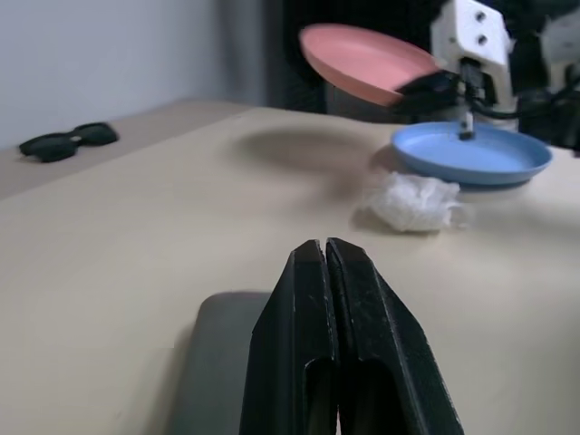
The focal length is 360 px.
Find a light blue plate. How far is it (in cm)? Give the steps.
Location: (500, 158)
Edges: (395, 149), (551, 159)
Span in pixels = √((551 - 395)² + (159 - 149)²) = 156 px
True span ≈ 17.9 cm
Distance = focal length · true span / span in pixels = 360 · 17.9 / 156 = 41.3 cm
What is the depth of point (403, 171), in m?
0.43
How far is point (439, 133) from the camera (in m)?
0.52
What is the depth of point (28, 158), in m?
0.50
